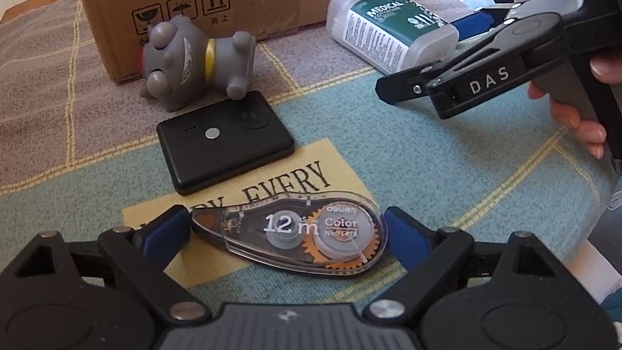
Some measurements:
- required jaw opening for the black power bank (cm): 6.8
- range the correction tape near [330, 234] to the black power bank near [213, 143] (cm): 8.1
- farther of the black power bank and the correction tape near [330, 234]: black power bank
- depth to the grey toy cat (cm): 18.1
